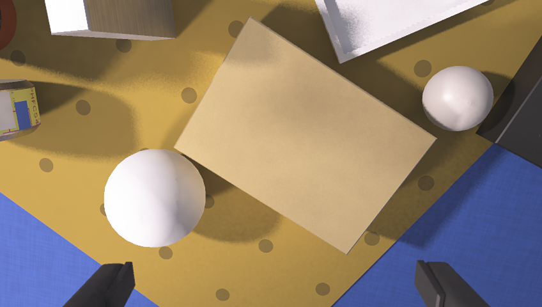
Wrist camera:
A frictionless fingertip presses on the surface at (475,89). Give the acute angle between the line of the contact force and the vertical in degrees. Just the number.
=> 23
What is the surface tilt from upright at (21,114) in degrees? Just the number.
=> 4
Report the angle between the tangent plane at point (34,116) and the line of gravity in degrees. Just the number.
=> 16
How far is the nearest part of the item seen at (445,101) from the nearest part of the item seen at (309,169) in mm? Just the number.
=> 7
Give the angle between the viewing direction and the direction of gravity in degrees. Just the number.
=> 15
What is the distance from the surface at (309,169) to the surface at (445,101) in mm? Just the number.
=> 91
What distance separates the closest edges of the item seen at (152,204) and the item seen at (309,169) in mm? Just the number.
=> 11
